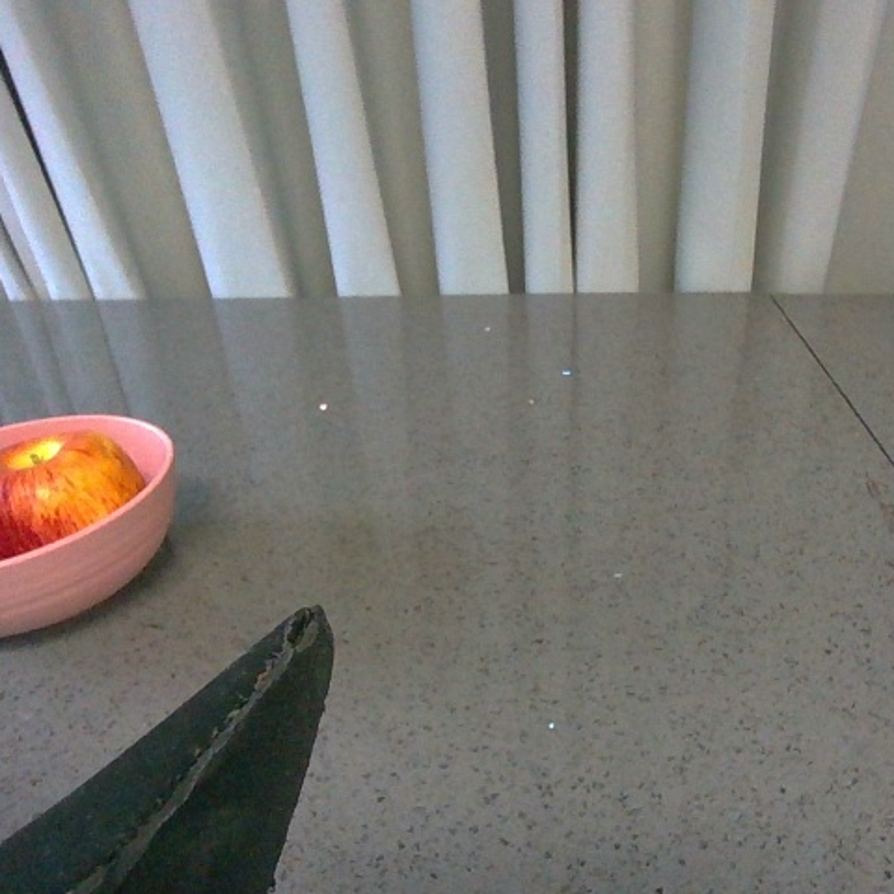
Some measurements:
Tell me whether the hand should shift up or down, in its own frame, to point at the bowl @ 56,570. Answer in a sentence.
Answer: It's down.
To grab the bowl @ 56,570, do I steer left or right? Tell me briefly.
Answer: Hmm, left.
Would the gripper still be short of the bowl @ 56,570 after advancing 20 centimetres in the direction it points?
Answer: no
